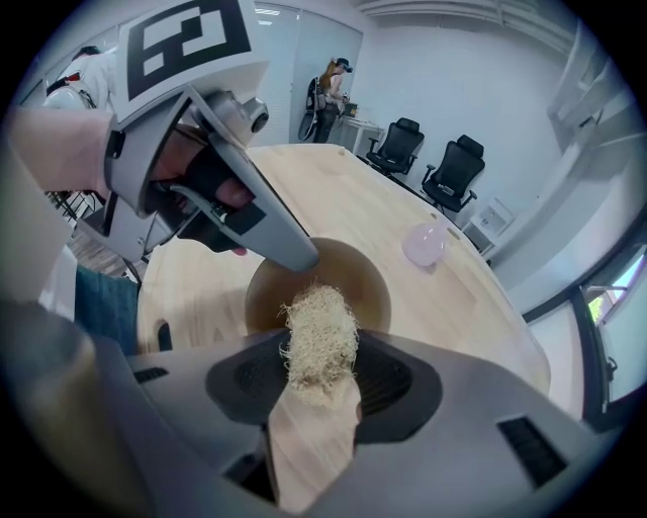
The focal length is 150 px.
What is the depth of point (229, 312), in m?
0.17
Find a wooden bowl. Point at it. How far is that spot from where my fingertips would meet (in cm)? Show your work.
Where the fingertips would meet: at (314, 328), depth ≈ 10.7 cm
Wooden bowl: at (345, 268), depth ≈ 12.9 cm
Ahead = object depth - fingertip depth = 12.9 - 10.7 = 2.2 cm
Right of the fingertips ≈ 2.6 cm
Down from the fingertips ≈ -4.3 cm
Distance = sqrt(ahead^2 + right^2 + down^2) = sqrt(2.2^2 + 2.6^2 + (-4.3)^2) = 5.5 cm
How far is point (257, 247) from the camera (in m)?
0.08
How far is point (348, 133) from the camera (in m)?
2.17
